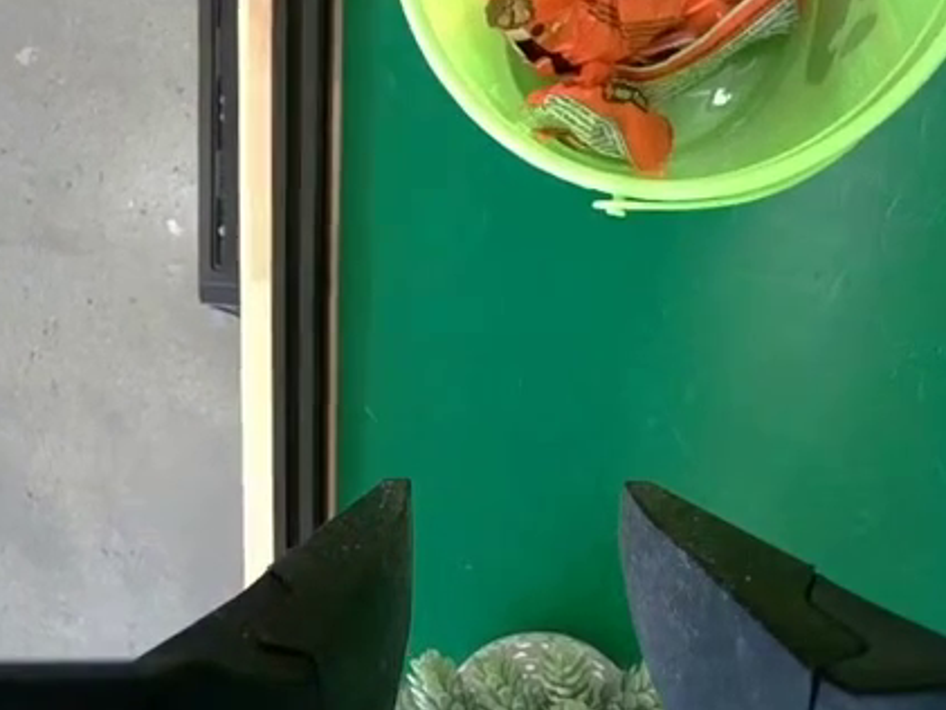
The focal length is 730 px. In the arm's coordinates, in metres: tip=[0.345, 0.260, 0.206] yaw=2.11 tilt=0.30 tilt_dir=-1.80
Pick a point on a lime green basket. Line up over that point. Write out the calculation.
Lime green basket: pixel (879, 32)
Spot straight below the gripper: (587, 363)
Error right in the picture ~ 0.084 m
Error up in the picture ~ 0.105 m
Picture right, in the arm's axes = (cos(yaw), sin(yaw)) = (cos(2.11), sin(2.11)) = (-0.513, 0.858)
Picture up, in the arm's axes = (-sin(yaw), cos(yaw)) = (-0.858, -0.513)
Move = error right * picture right + error up * picture up = 0.084 * (-0.513, 0.858) + 0.105 * (-0.858, -0.513) = (-0.133, 0.018) m
Target = tip + move = (0.345, 0.260) + (-0.133, 0.018) = (0.212, 0.278) m
Length of the move = sqrt((-0.133)**2 + 0.018**2) = 0.134 m
Lined up to begin with (within 0.02 m)? 0.134 >= 0.02, so no
